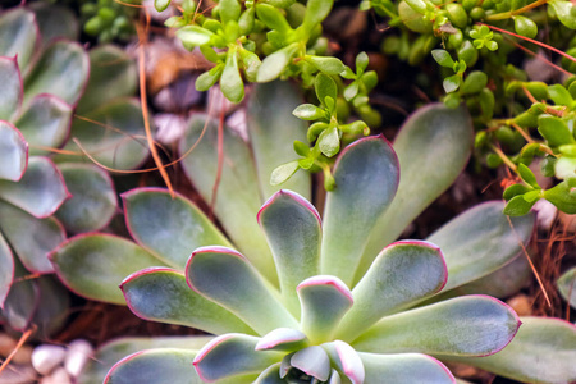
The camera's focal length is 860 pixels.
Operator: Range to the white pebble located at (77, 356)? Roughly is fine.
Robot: about 31 cm
